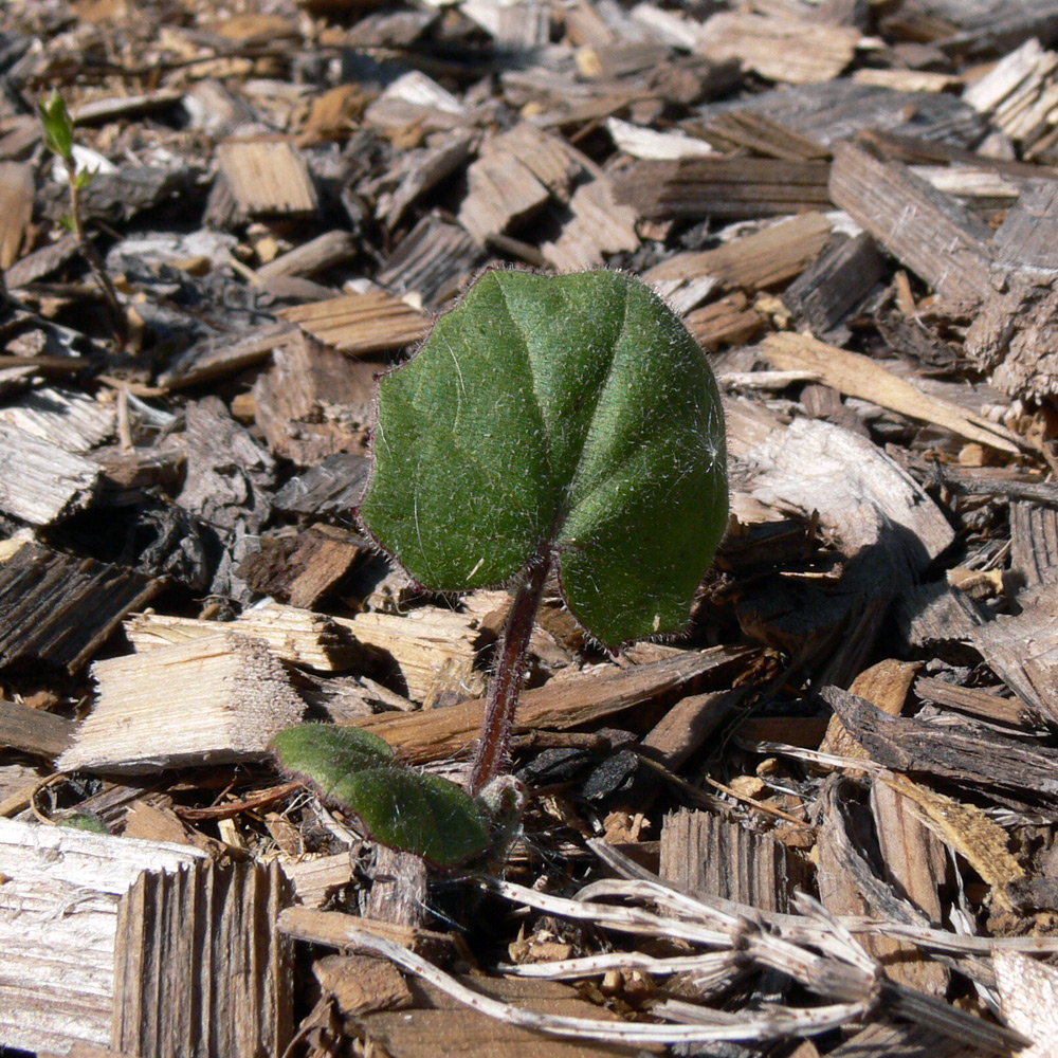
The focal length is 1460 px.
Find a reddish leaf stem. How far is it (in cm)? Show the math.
Pixel: (509, 678)
Endpoints: (477, 792), (547, 549)
Apparent span = sqrt((547 - 477)^2 + (792 - 549)^2) = 253 px
Actual span: about 3.4 cm
Distance = focal length * actual span / apparent span = 1460 * 3.4 / 253 = 19.6 cm
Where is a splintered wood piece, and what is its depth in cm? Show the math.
Pixel: (555, 704)
Endpoints: (359, 726), (752, 653)
Apparent span = sqrt((752 - 359)^2 + (726 - 653)^2) = 400 px
Actual span: about 5.8 cm
Distance = focal length * actual span / apparent span = 1460 * 5.8 / 400 = 21.2 cm
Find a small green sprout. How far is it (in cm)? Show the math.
Pixel: (552, 464)
Endpoints: (489, 782), (569, 274)
Apparent span = sqrt((569 - 489)^2 + (782 - 274)^2) = 514 px
Actual span: about 6.7 cm
Distance = focal length * actual span / apparent span = 1460 * 6.7 / 514 = 19.0 cm
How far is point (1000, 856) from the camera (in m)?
0.191
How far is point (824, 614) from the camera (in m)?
0.219
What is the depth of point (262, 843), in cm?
20.3
